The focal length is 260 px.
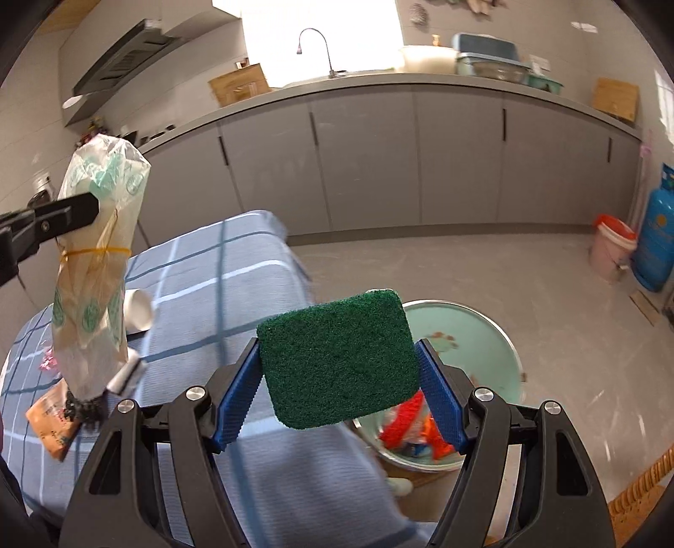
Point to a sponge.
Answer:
(337,358)

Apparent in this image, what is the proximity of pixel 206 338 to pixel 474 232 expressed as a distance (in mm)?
1266

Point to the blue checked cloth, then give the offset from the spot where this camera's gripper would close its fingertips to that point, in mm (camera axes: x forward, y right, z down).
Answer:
(236,278), offset (175, -126, -35)

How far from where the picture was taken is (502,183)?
97.6 cm

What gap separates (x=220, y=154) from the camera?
1.027m

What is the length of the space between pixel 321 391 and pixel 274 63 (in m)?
1.742

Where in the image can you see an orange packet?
(53, 422)

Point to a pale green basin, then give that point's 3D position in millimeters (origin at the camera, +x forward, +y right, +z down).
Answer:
(472, 337), at (331, 193, 87)

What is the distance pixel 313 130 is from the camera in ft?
3.105

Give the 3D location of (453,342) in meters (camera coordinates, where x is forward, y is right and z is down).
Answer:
(0.368, 0.179, 0.101)

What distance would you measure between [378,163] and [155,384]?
106.7 cm

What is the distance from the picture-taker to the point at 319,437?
14.4 cm

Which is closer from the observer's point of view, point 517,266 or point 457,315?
point 457,315

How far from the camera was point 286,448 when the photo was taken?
13.7cm

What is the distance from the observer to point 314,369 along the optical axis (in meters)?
0.104

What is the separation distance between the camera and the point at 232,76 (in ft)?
3.584

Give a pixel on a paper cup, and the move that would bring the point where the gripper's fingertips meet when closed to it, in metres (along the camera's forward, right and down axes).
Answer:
[137,310], offset (0.109, -0.237, 0.003)

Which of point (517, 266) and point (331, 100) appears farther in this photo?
point (517, 266)

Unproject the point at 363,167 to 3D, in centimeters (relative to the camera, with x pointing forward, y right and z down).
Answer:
(103.0, 10.8, -46.5)

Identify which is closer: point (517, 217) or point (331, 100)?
point (331, 100)

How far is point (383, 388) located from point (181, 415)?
0.079m

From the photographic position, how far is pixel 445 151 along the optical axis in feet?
3.085
